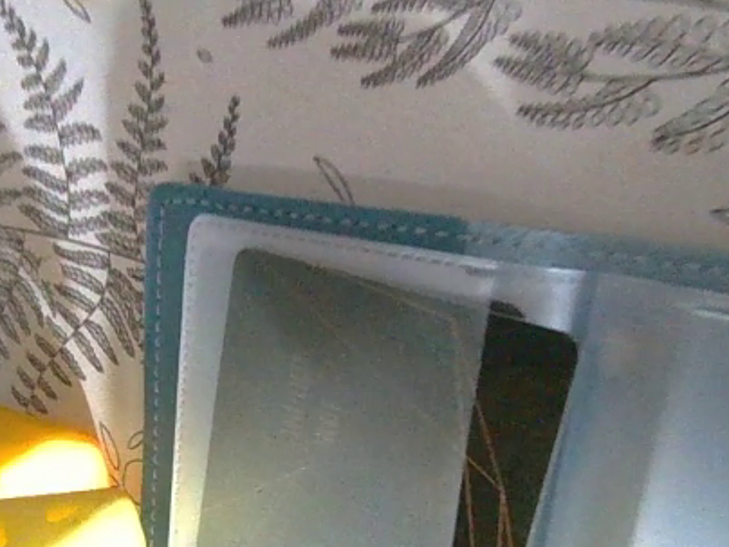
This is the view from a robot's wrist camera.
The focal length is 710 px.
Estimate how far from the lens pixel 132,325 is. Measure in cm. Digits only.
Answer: 13.8
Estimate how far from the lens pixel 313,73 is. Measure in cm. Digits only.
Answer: 11.7
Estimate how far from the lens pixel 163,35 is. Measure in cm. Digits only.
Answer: 12.9
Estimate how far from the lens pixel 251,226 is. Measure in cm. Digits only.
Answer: 12.1
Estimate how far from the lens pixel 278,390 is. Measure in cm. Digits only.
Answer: 11.9
